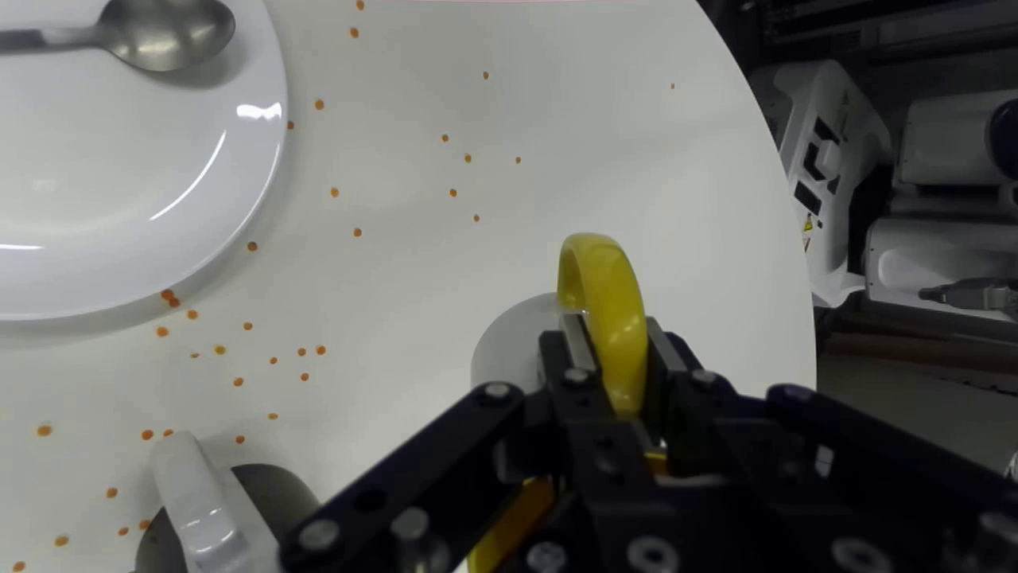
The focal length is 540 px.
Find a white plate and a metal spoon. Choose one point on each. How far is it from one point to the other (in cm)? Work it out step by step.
White plate: at (139, 152), depth ≈ 23.6 cm
Metal spoon: at (164, 34), depth ≈ 22.3 cm
Difference across the image ≈ 4.9 cm
Depth difference = 23.6 - 22.3 = 1.3 cm
Total distance = sqrt(difference across the image^2 + depth difference^2) = sqrt(4.9^2 + 1.3^2) = 5.1 cm
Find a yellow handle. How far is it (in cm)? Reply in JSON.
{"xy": [599, 289], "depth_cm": 15.6}
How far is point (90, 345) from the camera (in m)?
0.239
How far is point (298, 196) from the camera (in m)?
0.284
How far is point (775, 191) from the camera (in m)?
0.583
